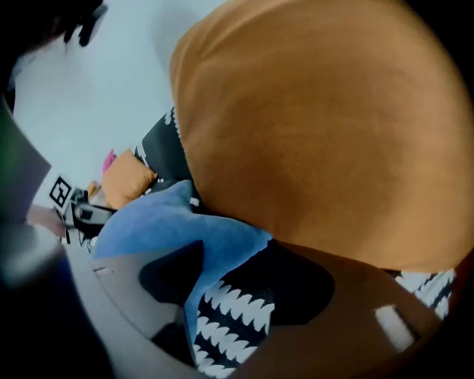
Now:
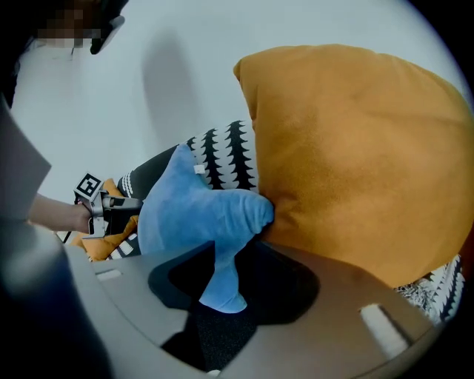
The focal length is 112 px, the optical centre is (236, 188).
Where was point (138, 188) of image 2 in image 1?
[150, 154]
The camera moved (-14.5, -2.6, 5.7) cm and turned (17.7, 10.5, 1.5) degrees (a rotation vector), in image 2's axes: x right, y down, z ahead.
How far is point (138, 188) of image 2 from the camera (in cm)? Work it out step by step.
In image 1: (150, 154)
Lens distortion: too large to triangulate
Depth by eye ≈ 43.3 cm
